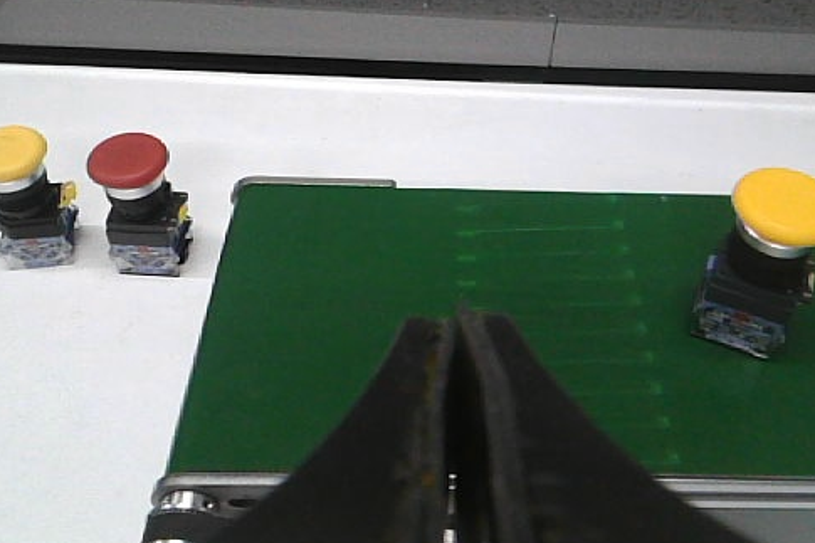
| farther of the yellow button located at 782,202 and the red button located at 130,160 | the red button |
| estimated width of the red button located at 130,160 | 3.7 centimeters |
